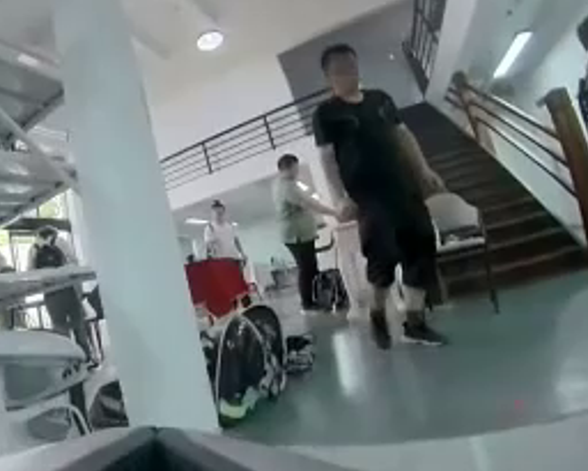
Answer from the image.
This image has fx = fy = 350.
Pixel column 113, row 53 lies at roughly 1.1 metres from the camera.
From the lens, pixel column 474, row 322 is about 1.8 metres away.
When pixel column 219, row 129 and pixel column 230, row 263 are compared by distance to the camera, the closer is pixel column 230, row 263.
